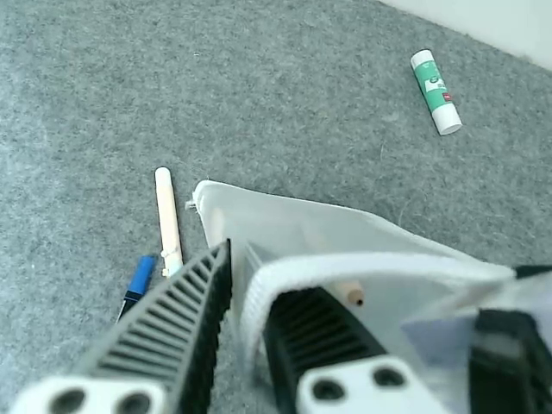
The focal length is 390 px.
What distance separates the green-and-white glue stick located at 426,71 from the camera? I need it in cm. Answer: 42.0 cm
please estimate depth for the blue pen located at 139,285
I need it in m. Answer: 0.296 m
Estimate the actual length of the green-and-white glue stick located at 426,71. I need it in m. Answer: 0.099 m
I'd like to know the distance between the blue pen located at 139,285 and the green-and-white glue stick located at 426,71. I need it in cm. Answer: 35.8 cm
